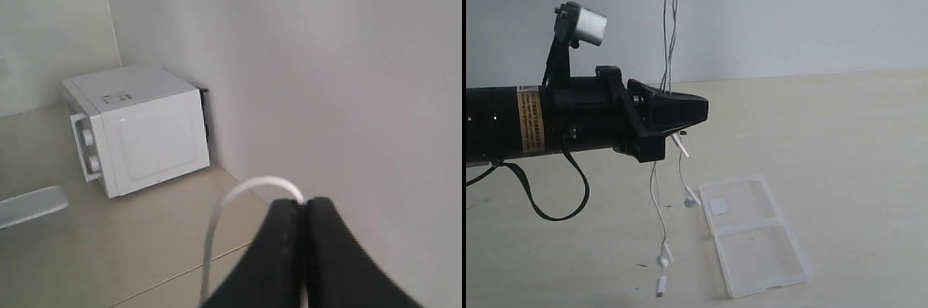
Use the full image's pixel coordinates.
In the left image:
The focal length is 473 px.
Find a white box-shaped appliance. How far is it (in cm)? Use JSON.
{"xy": [132, 131], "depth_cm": 126.4}
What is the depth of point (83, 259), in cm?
107.5
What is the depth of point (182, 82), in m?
1.405
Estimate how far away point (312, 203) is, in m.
0.113
